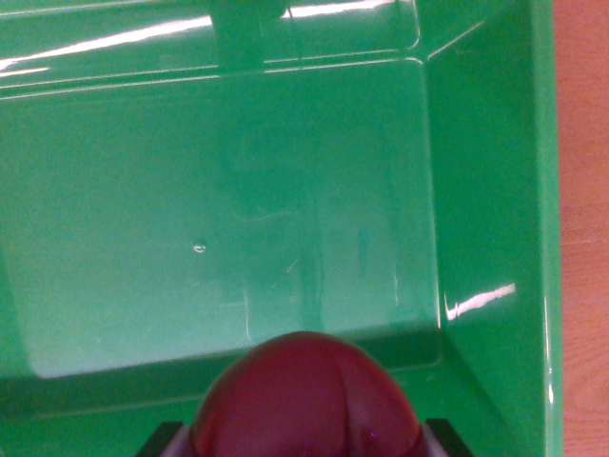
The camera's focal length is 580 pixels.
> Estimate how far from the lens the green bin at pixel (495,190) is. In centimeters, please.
Approximately 33.6 cm.
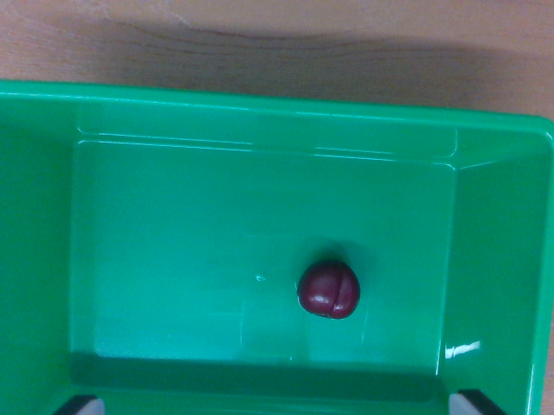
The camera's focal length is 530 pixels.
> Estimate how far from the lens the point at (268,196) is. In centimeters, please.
Approximately 47.7 cm.
